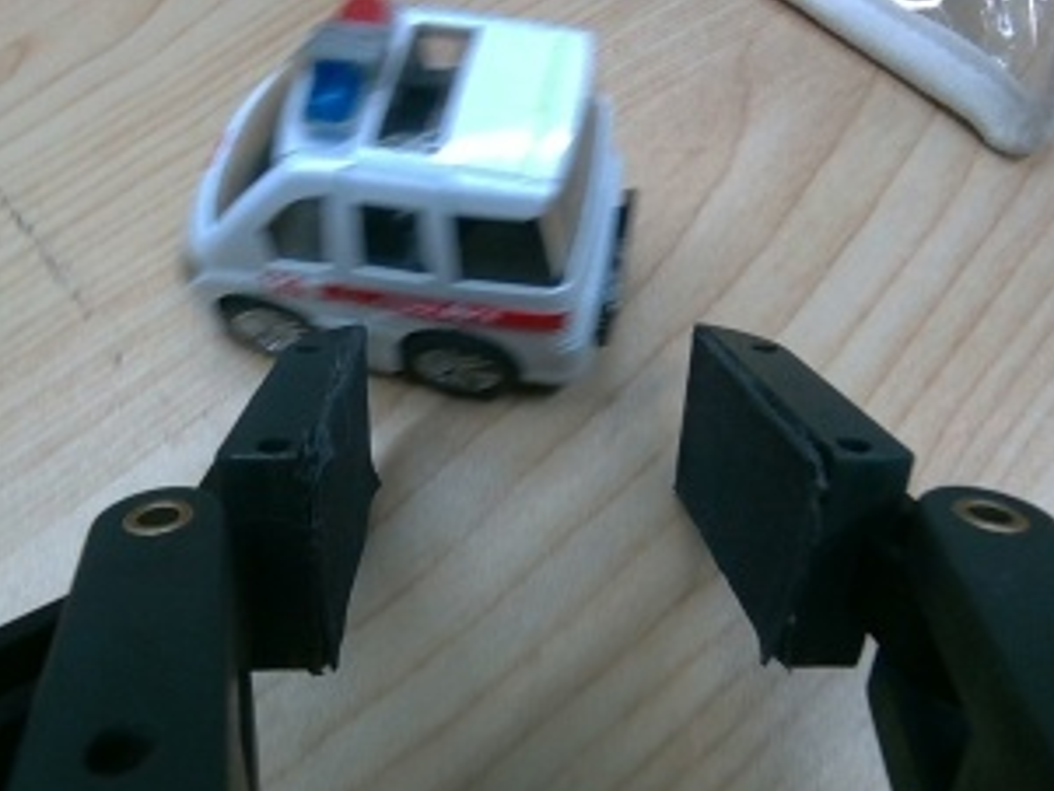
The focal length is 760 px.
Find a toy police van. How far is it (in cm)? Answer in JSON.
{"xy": [418, 197], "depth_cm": 9.3}
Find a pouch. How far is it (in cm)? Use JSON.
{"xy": [996, 78], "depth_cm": 13.2}
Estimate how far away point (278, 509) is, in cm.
7.2
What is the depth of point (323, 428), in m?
0.077
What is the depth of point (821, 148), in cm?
13.4
